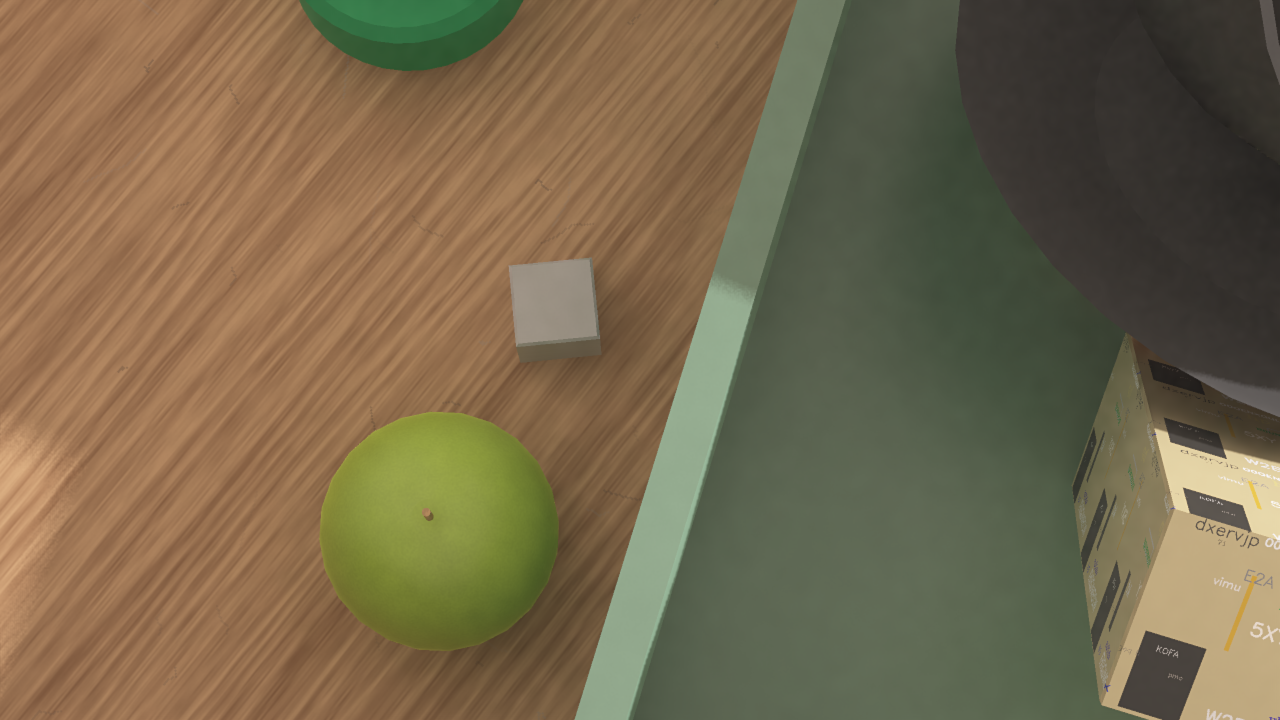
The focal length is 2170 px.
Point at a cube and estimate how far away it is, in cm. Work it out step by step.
Location: (555, 310)
Endpoints: (550, 262), (559, 358)
Size in pixels = √((559 − 550)² + (358 − 262)²) = 96 px
Actual size ≈ 3.2 cm
Distance from the camera = focal length × actual size / size in pixels = 2170 × 3.2 / 96 = 72.3 cm
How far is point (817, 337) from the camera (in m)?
0.713
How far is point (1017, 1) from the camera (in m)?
0.653
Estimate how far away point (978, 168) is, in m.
0.725
